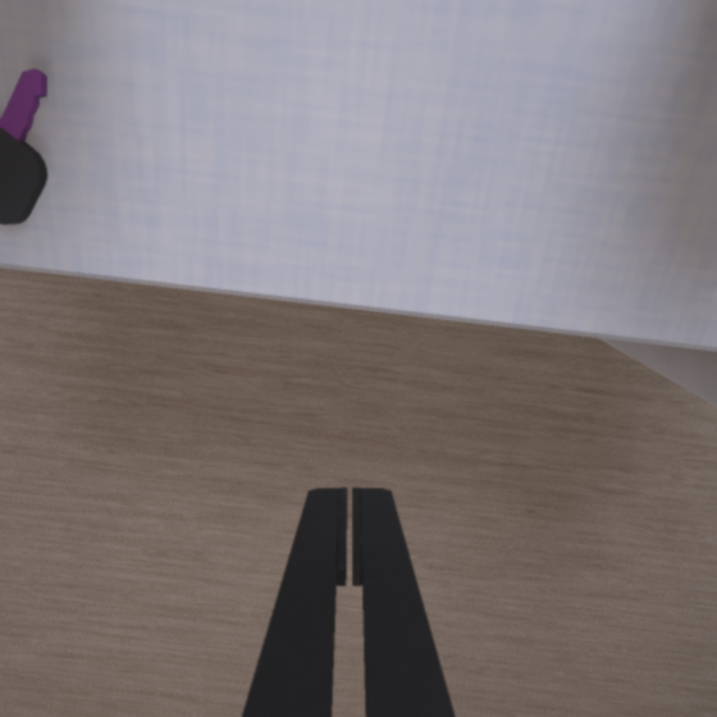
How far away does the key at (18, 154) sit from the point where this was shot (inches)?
5.1 inches

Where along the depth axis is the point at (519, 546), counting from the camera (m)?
1.102 metres

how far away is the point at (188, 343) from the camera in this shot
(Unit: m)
0.959 metres

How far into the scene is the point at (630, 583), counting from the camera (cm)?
112.7 centimetres

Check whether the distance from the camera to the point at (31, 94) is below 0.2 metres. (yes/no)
yes

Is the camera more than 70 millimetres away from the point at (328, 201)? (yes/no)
yes

